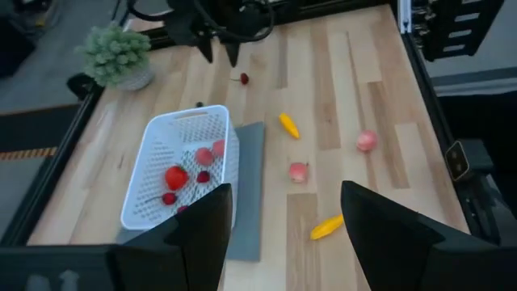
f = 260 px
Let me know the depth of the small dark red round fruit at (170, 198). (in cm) 43.3 centimetres
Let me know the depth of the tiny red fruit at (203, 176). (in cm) 43.7 centimetres
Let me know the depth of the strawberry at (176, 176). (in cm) 43.8 centimetres
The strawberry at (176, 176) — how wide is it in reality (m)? 0.036 metres
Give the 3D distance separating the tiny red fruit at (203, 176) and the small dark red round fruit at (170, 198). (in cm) 6.6 centimetres
